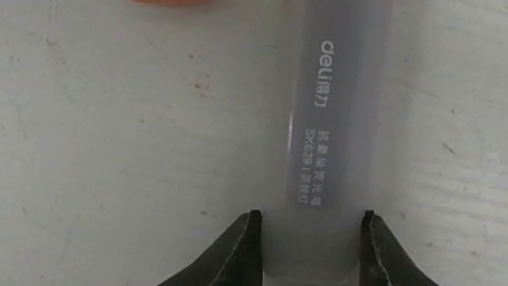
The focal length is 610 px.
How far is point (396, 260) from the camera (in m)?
0.112
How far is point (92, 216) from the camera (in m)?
0.151
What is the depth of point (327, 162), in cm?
13.1
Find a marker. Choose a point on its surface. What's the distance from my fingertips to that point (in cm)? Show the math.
Where the fingertips would meet: pixel (311, 231), depth ≈ 14.9 cm
Marker: pixel (334, 123), depth ≈ 12.9 cm
Ahead = object depth − fingertip depth = 12.9 − 14.9 = -2.0 cm
Right of the fingertips ≈ 0.6 cm
Down from the fingertips ≈ -2.5 cm
Total distance = √(ahead² + right² + down²) = √((-2.0)² + 0.6² + (-2.5)²) = 3.3 cm
